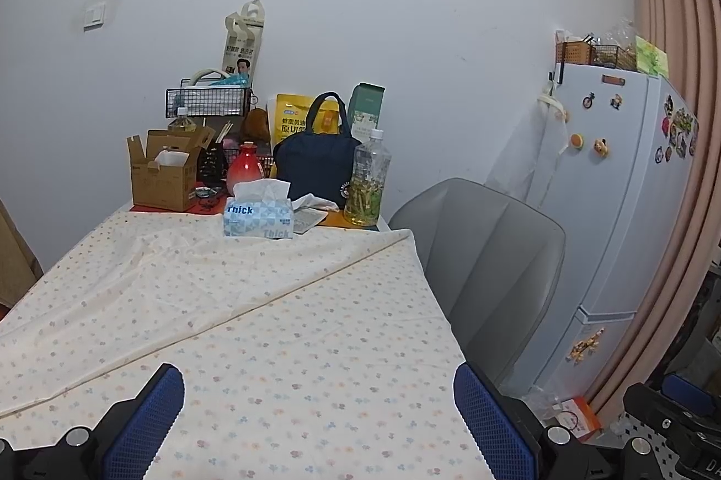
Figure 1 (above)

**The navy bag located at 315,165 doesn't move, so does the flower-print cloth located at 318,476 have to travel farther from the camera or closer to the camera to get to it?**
farther

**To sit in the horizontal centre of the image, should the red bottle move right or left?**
right

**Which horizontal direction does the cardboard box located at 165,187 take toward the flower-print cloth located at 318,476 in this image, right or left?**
right

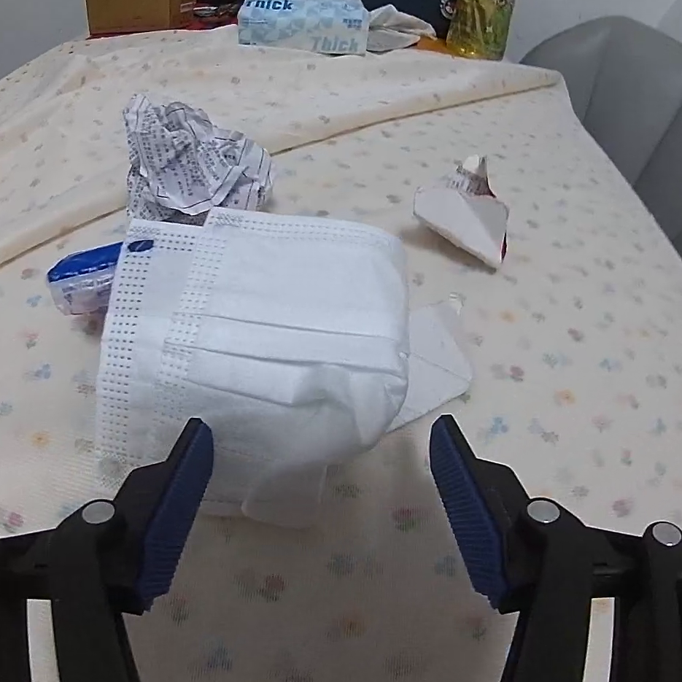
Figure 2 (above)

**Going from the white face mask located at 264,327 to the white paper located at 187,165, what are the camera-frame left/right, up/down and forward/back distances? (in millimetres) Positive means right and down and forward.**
-42, -67, +60

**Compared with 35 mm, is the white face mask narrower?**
no

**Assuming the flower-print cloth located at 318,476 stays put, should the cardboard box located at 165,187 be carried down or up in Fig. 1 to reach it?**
down

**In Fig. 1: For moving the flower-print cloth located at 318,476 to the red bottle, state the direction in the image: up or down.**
up

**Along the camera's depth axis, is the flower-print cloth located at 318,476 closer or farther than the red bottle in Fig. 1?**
closer

